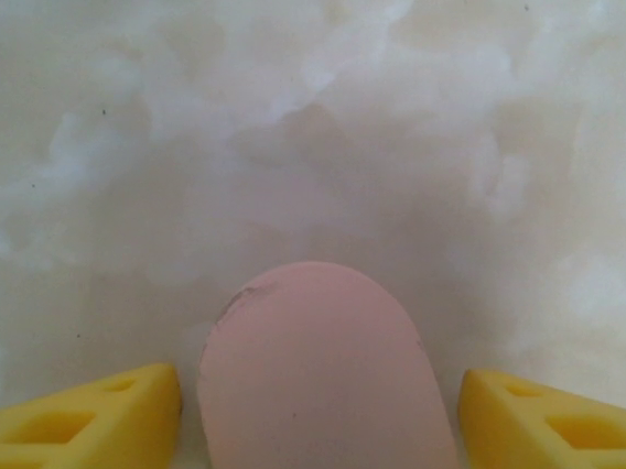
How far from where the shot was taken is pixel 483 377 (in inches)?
3.29

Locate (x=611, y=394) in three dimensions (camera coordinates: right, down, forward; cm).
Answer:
(6.7, 3.6, 9.6)

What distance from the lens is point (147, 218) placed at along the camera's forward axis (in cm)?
9.7

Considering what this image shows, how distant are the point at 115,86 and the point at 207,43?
0.92 inches

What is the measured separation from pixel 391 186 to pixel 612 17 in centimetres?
6.8

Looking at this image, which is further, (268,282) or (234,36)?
(234,36)

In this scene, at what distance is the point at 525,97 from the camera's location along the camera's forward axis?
0.100 meters

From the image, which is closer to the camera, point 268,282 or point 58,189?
point 268,282

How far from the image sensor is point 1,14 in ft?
0.327

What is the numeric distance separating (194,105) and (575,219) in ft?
0.299

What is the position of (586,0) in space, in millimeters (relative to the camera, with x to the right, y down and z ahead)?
(66, -56, 101)

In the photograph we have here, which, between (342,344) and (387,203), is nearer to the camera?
(342,344)

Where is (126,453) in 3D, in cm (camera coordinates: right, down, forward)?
(-3.0, 3.5, 6.9)

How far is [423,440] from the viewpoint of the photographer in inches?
2.78

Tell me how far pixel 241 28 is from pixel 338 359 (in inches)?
3.04

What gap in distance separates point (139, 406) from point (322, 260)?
0.046 m

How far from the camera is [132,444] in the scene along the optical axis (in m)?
0.072

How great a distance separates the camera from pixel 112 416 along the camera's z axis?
68 millimetres

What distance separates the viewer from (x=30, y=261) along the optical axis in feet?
0.316

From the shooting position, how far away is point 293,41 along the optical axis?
10.0 centimetres

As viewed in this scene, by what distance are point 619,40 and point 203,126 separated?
0.330 ft
